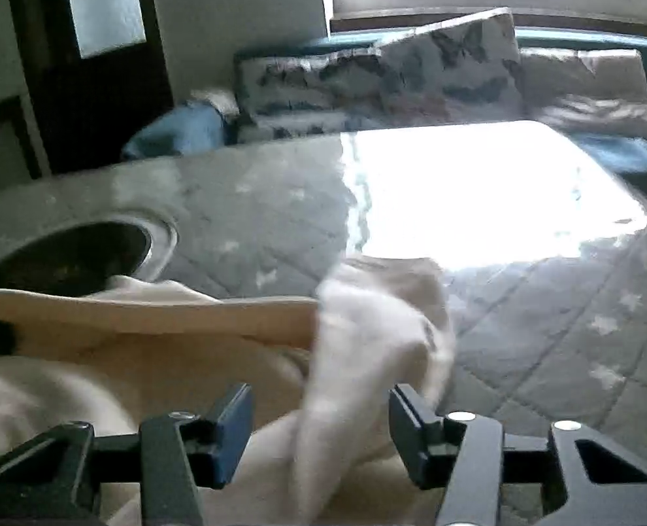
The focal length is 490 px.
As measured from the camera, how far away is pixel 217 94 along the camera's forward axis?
6.010 ft

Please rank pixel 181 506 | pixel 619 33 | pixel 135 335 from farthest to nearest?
1. pixel 619 33
2. pixel 135 335
3. pixel 181 506

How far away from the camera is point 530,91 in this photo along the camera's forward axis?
1725 millimetres

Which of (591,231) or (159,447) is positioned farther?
(591,231)

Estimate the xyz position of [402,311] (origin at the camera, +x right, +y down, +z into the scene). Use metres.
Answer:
(0.040, 0.024, 0.244)

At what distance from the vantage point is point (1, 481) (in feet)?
0.209

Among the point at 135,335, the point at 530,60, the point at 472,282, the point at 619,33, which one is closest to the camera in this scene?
the point at 135,335

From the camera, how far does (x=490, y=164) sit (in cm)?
52.3

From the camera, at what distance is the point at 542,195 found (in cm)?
44.0

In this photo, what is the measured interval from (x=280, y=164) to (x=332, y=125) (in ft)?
3.962

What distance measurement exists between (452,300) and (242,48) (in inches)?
80.09

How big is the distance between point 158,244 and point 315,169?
21.1cm

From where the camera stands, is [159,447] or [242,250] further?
[242,250]

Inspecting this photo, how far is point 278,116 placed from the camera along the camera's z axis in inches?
71.08

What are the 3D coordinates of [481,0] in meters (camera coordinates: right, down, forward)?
(0.865, -1.436, 2.281)

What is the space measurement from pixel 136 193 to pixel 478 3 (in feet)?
7.921

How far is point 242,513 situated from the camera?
0.142 m

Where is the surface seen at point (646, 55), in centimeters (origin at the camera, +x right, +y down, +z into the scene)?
(142.5, -92.9, 165.6)

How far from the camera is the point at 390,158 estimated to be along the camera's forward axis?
22.58 inches

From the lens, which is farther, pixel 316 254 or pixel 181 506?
pixel 316 254

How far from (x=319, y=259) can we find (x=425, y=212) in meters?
0.116

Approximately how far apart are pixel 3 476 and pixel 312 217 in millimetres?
400

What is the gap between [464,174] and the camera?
1.656ft
